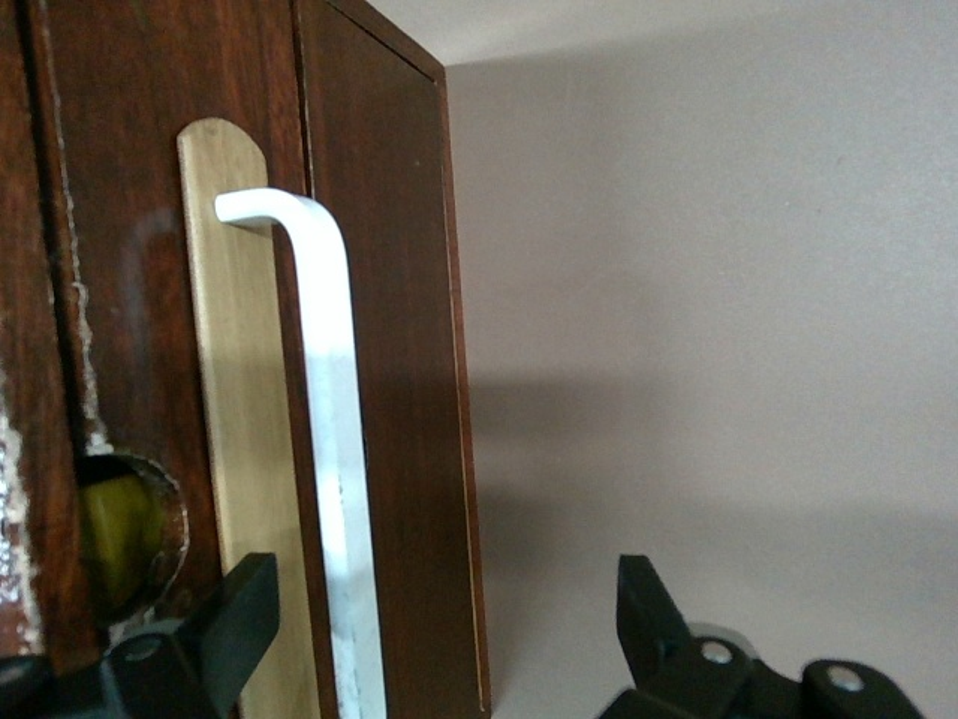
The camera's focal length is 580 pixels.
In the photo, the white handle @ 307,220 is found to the left of the gripper.
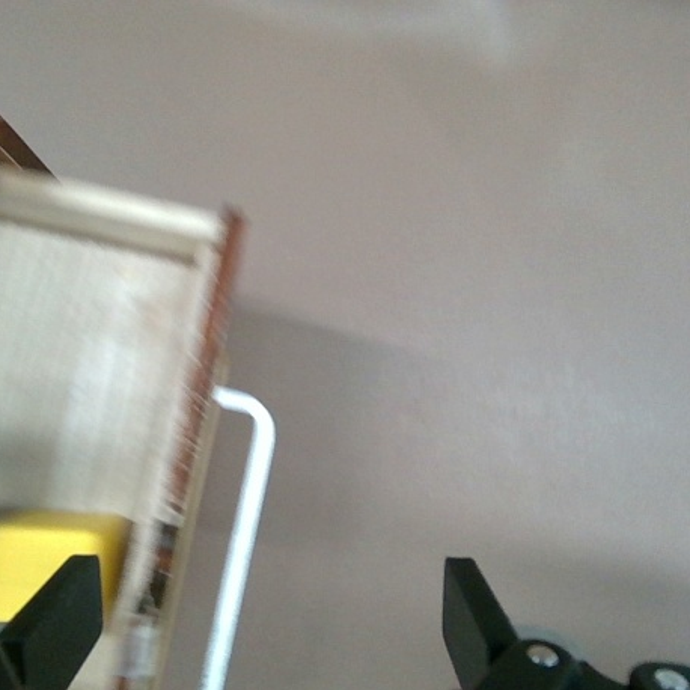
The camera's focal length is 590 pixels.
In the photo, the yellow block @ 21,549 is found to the left of the gripper.
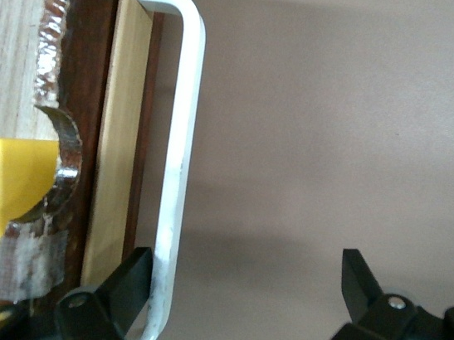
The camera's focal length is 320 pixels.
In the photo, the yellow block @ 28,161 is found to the left of the gripper.
